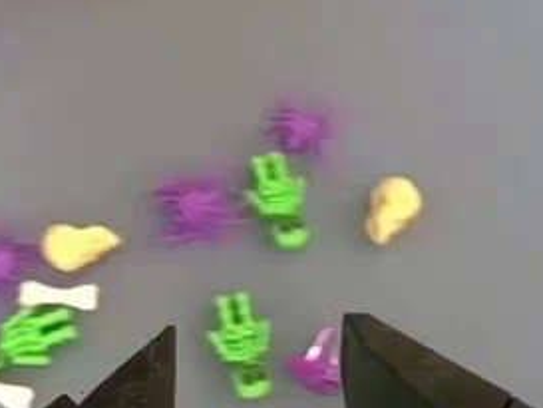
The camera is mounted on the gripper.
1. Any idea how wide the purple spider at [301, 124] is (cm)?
Approximately 2.4 cm.
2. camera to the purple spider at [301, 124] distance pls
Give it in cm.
It's about 23.9 cm away.
